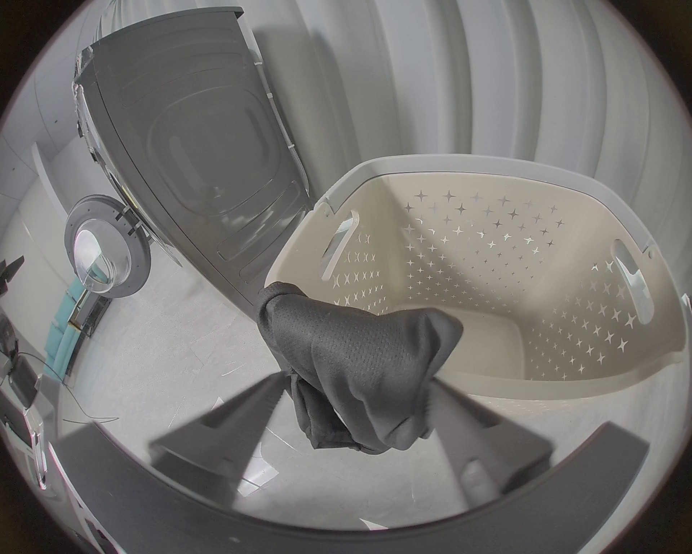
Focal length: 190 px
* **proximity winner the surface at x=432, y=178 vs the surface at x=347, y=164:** surface at x=432, y=178
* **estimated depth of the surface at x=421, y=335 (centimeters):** 8.0
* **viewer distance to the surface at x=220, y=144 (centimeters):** 29.2
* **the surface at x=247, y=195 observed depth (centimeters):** 38.7
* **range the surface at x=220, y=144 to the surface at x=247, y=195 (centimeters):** 13.2
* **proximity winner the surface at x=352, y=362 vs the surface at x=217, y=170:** surface at x=352, y=362
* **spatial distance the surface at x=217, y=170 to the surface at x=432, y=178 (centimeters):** 40.3
